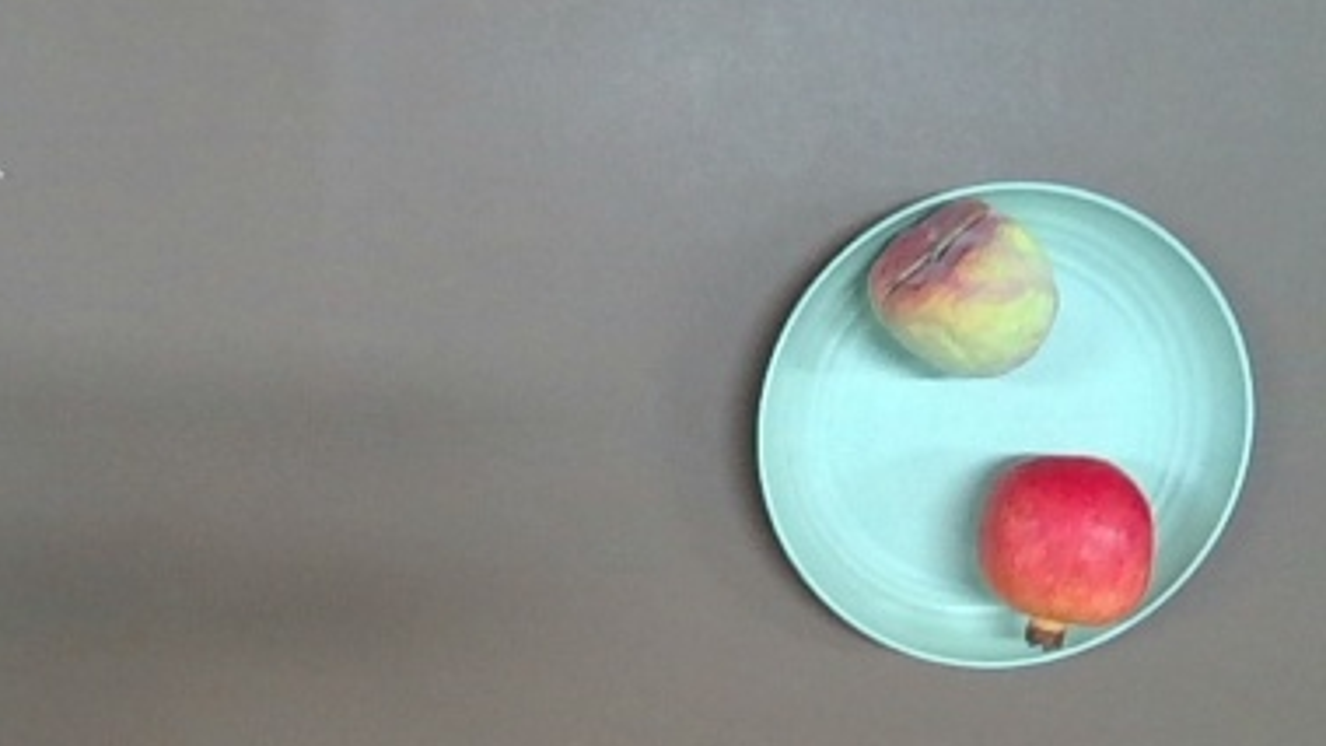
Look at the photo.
<question>What is wider in real life, the pale green plate at pixel (x=886, y=453) or the red round fruit at pixel (x=1065, y=544)?</question>
<answer>pale green plate</answer>
<question>Does the red round fruit at pixel (x=1065, y=544) have to shift right or left so it's in the horizontal middle of the photo?</question>
<answer>left</answer>
<question>Please say which way the pale green plate at pixel (x=886, y=453) must be moved horizontally for it to be centred in this photo.</question>
<answer>left</answer>
